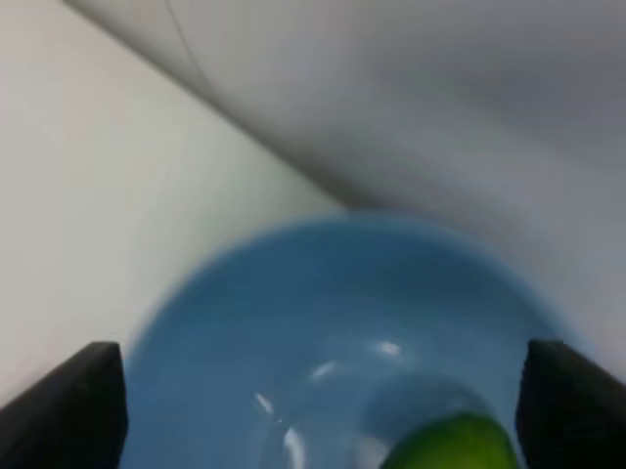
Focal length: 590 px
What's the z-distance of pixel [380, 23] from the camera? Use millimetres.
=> Around 264 millimetres.
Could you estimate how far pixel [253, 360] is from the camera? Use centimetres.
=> Depth: 32.2 centimetres.
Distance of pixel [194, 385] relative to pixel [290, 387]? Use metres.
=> Roughly 0.052 metres in a straight line.
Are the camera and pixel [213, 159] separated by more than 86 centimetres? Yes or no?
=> no
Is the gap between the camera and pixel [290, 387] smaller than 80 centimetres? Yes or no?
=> yes
